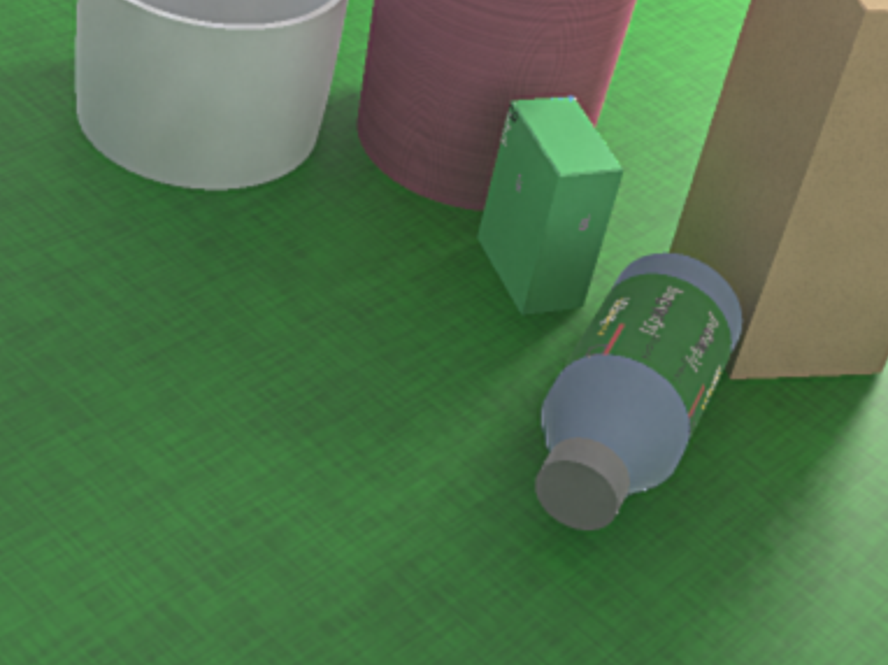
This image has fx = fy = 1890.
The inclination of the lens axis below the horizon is 41°.
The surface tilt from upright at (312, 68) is 2°.
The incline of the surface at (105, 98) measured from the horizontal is 87°.
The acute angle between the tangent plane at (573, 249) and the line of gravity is 0°.
